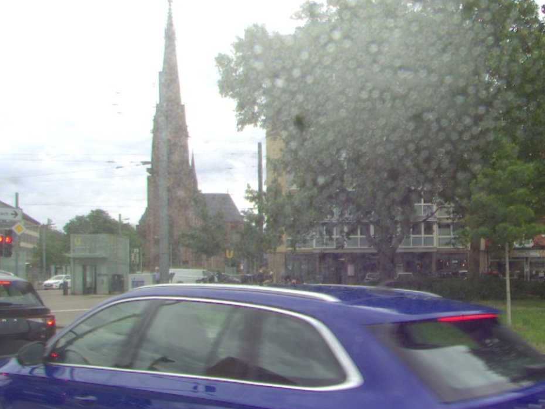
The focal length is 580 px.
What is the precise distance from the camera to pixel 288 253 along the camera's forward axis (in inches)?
1726

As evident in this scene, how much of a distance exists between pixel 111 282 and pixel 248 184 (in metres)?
25.8

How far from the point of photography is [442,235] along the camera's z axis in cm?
5121

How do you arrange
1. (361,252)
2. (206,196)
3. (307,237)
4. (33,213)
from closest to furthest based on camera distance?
(33,213) → (206,196) → (307,237) → (361,252)

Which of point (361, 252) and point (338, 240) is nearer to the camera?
point (338, 240)

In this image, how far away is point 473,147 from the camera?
1085 inches

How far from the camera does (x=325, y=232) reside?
52440 millimetres

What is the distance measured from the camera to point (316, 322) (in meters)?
2.49

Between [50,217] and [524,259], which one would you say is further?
[50,217]

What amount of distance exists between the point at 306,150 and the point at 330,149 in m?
13.3

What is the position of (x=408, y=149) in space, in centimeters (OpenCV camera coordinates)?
(669, -264, 2818)

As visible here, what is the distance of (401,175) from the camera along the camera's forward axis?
2947cm

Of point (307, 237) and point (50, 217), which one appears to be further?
point (50, 217)

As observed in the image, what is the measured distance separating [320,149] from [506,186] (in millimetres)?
20398

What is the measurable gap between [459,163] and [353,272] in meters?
20.6

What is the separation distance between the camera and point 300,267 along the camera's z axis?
178ft

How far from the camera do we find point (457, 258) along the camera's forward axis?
50703mm

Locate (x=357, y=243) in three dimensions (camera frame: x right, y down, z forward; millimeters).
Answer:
(7672, 3341, 51650)

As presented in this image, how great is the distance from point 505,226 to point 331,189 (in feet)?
86.6

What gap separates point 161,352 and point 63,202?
42.3 metres

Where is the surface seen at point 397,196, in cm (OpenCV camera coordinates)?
(623, -39, 2834)

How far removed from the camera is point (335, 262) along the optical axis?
53380 millimetres

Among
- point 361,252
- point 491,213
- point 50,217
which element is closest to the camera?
point 491,213
